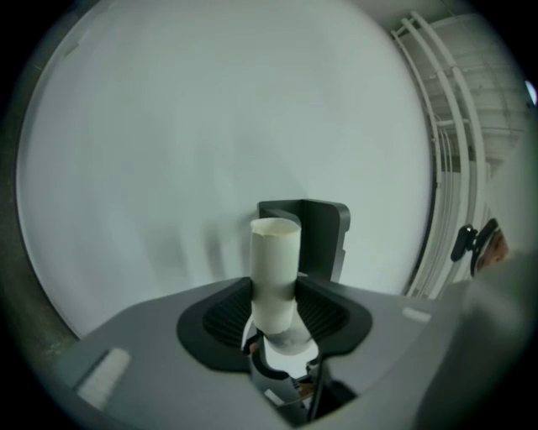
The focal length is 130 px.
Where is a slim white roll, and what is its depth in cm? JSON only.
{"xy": [275, 238], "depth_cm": 7.9}
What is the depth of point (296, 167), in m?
0.199
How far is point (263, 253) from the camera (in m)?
0.082
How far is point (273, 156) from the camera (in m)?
0.187
